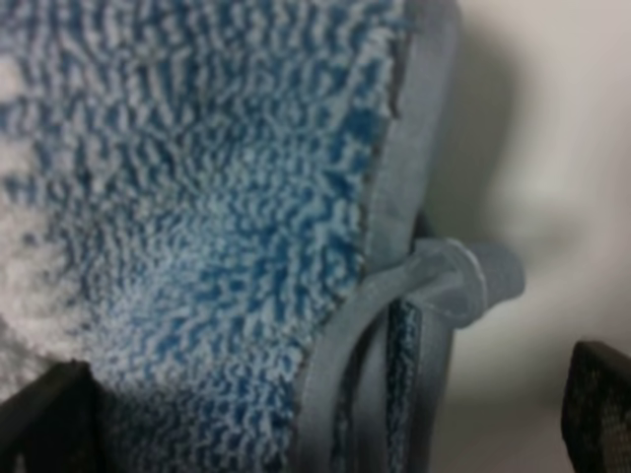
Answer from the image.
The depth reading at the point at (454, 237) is 11.2 cm.
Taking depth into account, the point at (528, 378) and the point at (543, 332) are 1.0 cm apart.
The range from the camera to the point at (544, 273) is 11.4 cm.
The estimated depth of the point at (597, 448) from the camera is 10.2 cm.
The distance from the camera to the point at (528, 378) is 12.0 cm.
